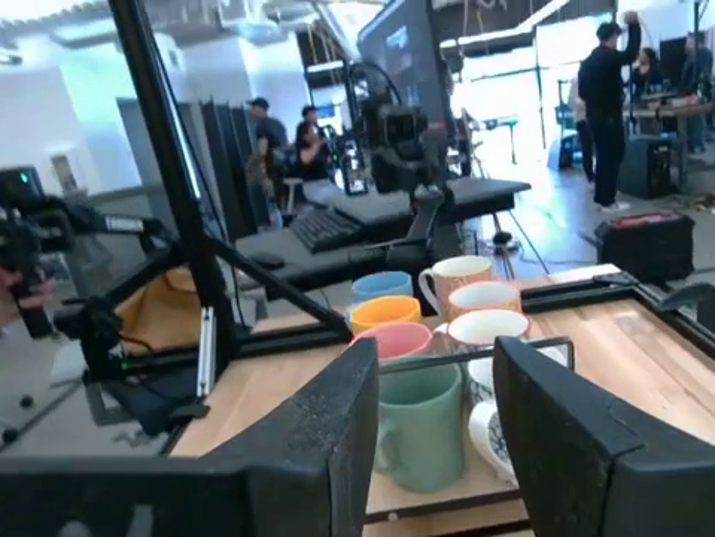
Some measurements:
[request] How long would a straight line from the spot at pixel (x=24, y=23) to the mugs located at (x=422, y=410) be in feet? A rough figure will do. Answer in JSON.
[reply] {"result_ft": 16}
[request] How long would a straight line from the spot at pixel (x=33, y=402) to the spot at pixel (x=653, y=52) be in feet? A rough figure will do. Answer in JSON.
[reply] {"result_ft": 17}
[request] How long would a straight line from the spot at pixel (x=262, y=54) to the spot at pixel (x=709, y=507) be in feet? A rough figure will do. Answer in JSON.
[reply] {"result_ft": 17}
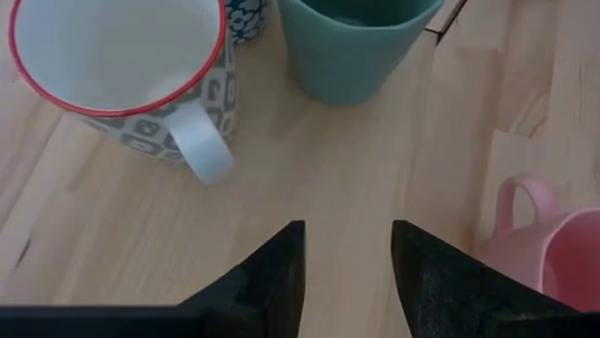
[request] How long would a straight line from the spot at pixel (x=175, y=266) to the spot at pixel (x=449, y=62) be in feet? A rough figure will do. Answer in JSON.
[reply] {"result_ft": 1}
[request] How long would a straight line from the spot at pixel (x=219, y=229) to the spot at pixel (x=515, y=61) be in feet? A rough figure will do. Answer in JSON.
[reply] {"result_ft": 1}
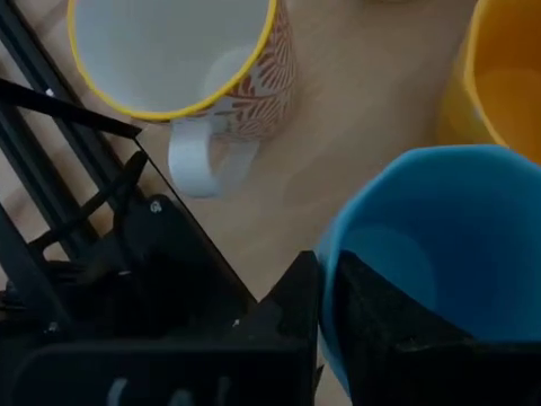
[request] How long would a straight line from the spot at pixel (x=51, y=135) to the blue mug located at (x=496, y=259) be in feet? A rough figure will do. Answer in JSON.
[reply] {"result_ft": 1}
